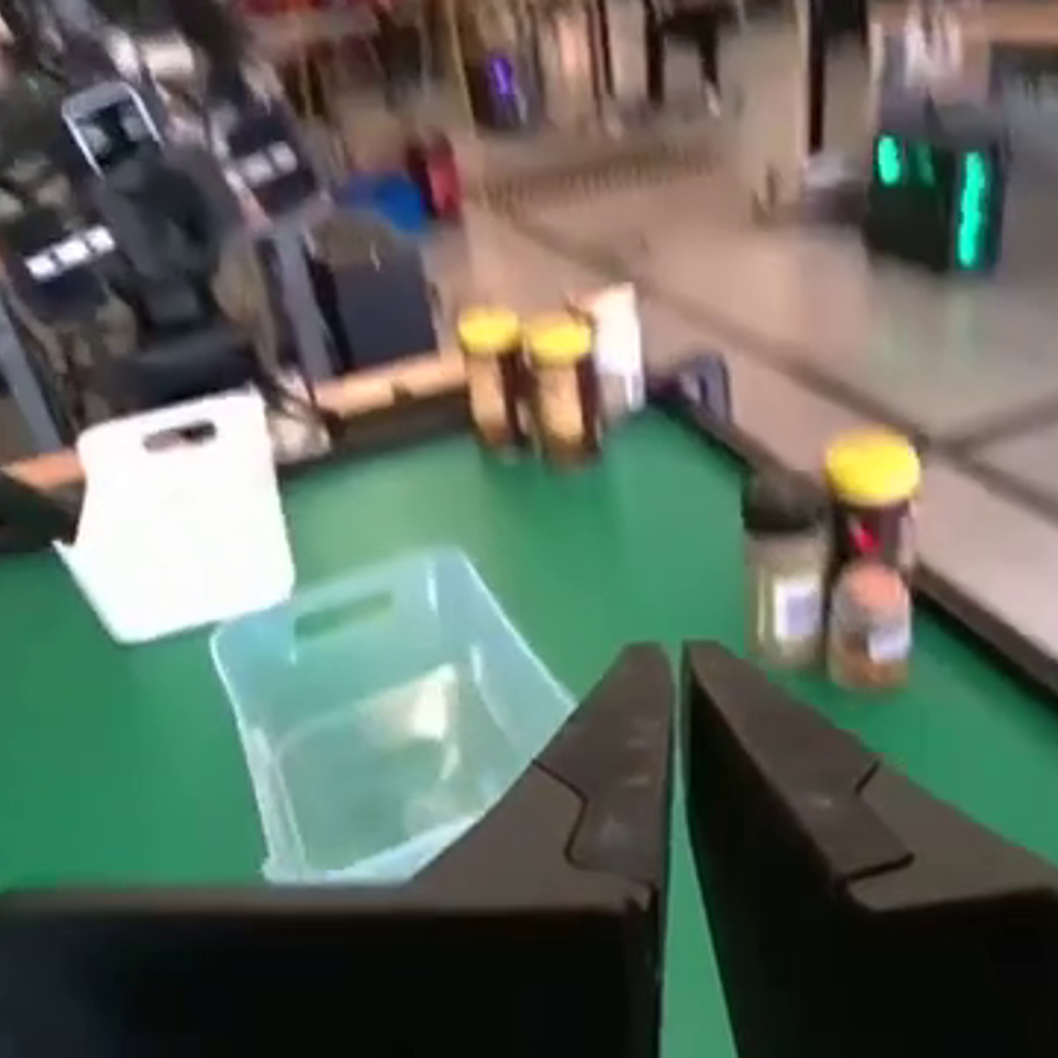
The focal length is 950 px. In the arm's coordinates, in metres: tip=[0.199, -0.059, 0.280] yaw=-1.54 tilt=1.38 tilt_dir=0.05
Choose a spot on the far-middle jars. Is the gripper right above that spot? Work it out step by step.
Far-middle jars: pixel (833, 559)
Going straight down, the gripper lands: below the picture
Error right in the picture ≈ 0.102 m
Error up in the picture ≈ 0.346 m
Picture right, in the arm's axes = (cos(yaw), sin(yaw)) = (cos(-1.54), sin(-1.54)) = (0.031, -1.000)
Picture up, in the arm's axes = (-sin(yaw), cos(yaw)) = (1.000, 0.031)
Move = error right × picture right + error up × picture up = 0.102 × (0.031, -1.000) + 0.346 × (1.000, 0.031) = (0.349, -0.091) m
Goal = tip + move = (0.199, -0.059) + (0.349, -0.091) = (0.548, -0.150) m
Distance to move = √(0.349² + (-0.091)²) = 0.361 m
Lined up (within 0.02 m)? 0.361 ≥ 0.02, so no
